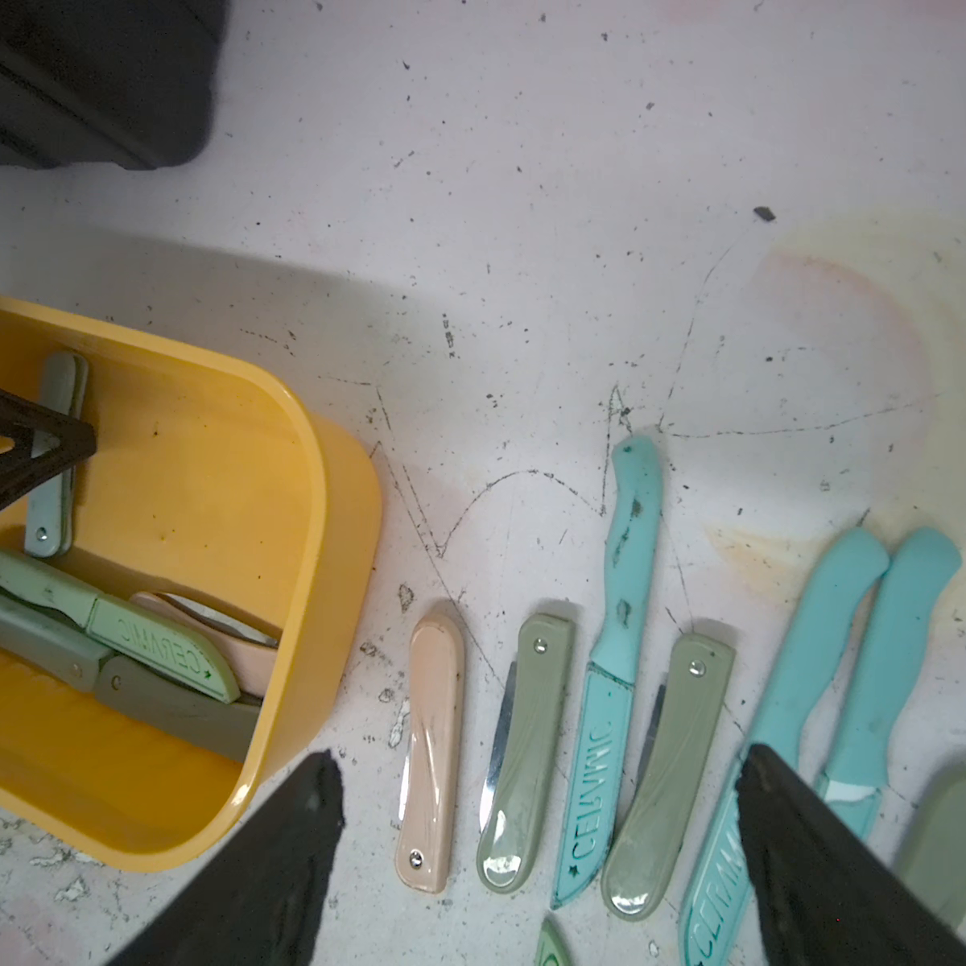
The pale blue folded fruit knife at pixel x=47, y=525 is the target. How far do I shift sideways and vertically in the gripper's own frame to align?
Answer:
The alignment correction needed for the pale blue folded fruit knife at pixel x=47, y=525 in the gripper's frame is 9.4 inches left and 2.0 inches down.
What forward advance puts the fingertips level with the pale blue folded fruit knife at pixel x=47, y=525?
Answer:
Along where the gripper points, the separation between its tips and the pale blue folded fruit knife at pixel x=47, y=525 is 6.3 inches.
